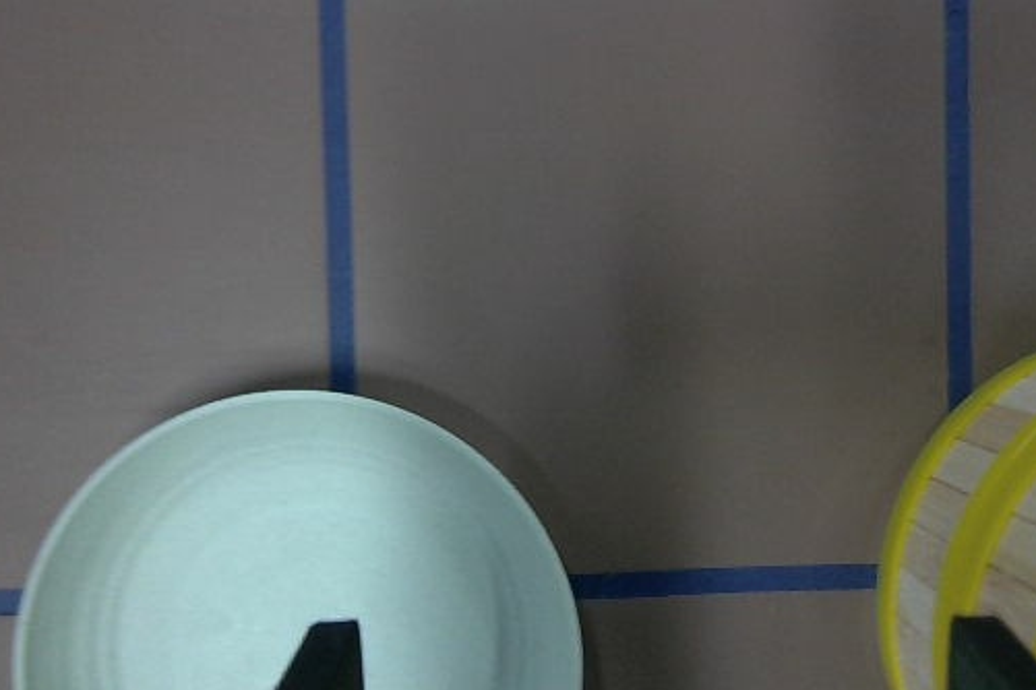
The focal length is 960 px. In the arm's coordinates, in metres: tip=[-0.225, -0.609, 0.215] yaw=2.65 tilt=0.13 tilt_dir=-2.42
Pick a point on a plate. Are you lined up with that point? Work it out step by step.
Plate: pixel (267, 515)
Where the gripper would land: (583, 450)
Gap right in the picture ≈ -0.121 m
Gap up in the picture ≈ -0.022 m
Picture right, in the arm's axes = (cos(yaw), sin(yaw)) = (cos(2.65), sin(2.65)) = (-0.882, 0.472)
Picture up, in the arm's axes = (-sin(yaw), cos(yaw)) = (-0.472, -0.882)
Move = gap right * picture right + gap up * picture up = -0.121 * (-0.882, 0.472) + (-0.022) * (-0.472, -0.882) = (0.117, -0.038) m
Target = tip + move = (-0.225, -0.609) + (0.117, -0.038) = (-0.108, -0.647) m
Distance to move = sqrt(0.117^2 + (-0.038)^2) = 0.123 m
Lined up (within 0.02 m)? 0.123 >= 0.02, so no
